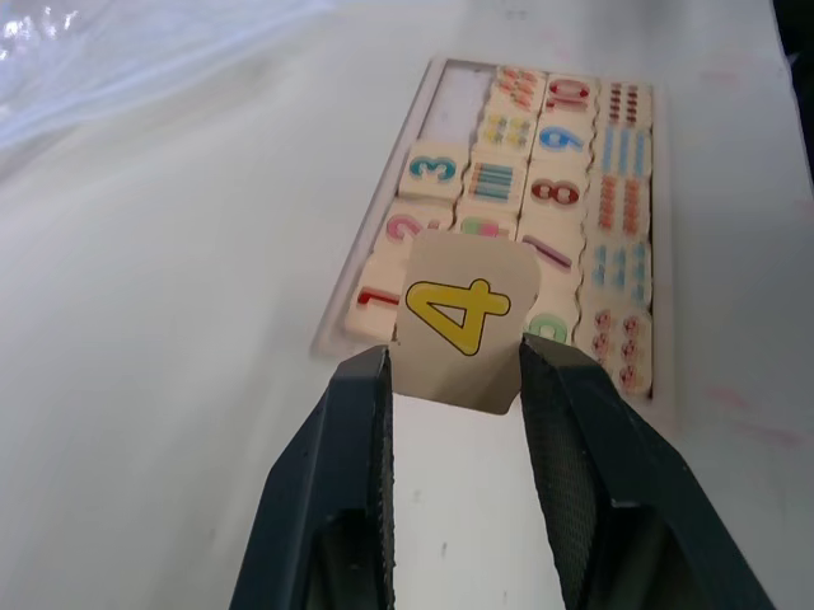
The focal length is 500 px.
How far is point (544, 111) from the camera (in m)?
0.269
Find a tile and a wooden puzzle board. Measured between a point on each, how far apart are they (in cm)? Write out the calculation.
Tile: at (434, 168), depth: about 24.3 cm
Wooden puzzle board: at (547, 159), depth: about 24.5 cm
Difference across the image: about 5.6 cm
Depth difference = 24.5 - 24.3 = 0.2 cm
Straight-line distance = sqrt(difference across the image^2 + depth difference^2) = sqrt(5.6^2 + 0.2^2) = 5.6 cm
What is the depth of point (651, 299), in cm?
20.1
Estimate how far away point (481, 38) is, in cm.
31.9
